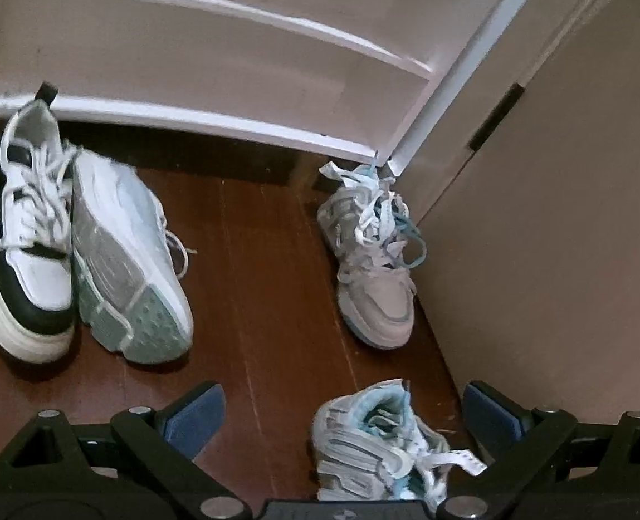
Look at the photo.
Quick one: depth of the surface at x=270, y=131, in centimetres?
Approximately 53.1cm.
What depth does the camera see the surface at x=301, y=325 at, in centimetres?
Approximately 46.3cm.
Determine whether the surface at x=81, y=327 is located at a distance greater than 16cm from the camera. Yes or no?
Yes.
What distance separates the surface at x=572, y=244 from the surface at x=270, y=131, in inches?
Approximately 15.3in.
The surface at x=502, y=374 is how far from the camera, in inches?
Approximately 16.8in.
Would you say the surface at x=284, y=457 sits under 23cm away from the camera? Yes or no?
No.
